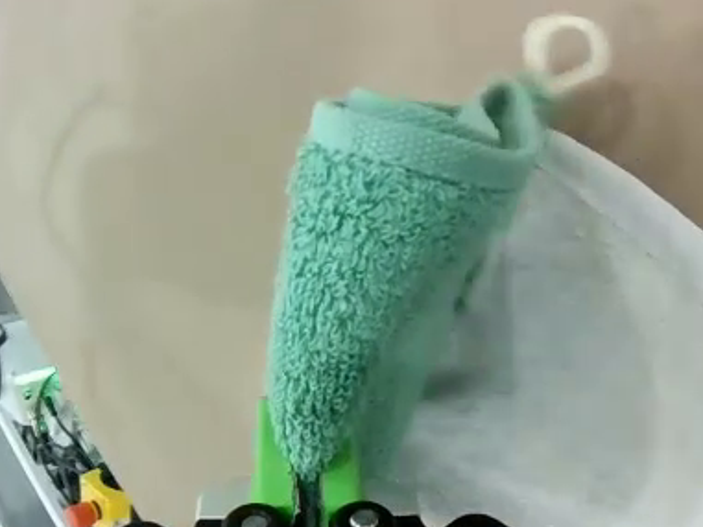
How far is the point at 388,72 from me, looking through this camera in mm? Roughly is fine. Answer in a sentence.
The depth is 325mm.
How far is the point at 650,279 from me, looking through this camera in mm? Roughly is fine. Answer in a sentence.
The depth is 233mm.
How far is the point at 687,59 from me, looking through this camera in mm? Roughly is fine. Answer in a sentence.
The depth is 221mm.
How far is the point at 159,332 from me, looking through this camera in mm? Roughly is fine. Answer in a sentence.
The depth is 505mm.
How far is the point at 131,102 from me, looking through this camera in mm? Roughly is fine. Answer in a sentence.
The depth is 516mm.
